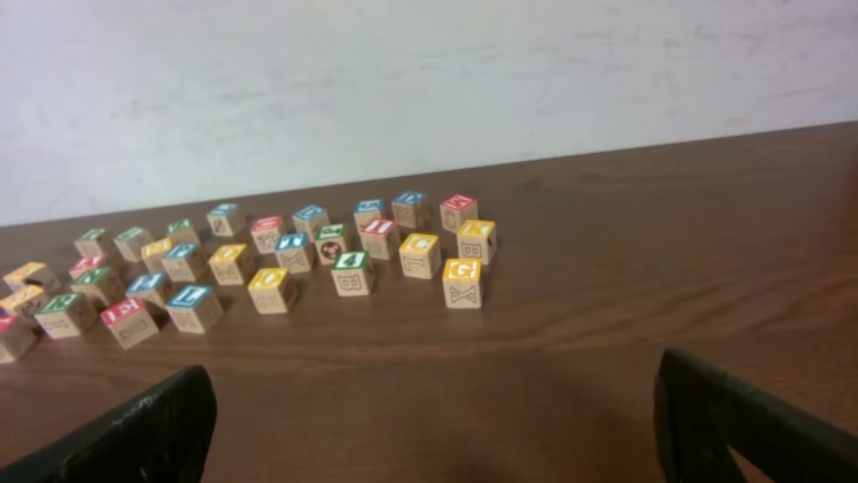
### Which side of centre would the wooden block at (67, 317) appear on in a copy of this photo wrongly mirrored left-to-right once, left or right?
right

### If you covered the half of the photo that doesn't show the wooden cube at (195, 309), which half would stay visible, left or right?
left

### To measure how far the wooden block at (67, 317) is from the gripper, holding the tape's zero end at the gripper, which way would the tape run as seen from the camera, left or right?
left

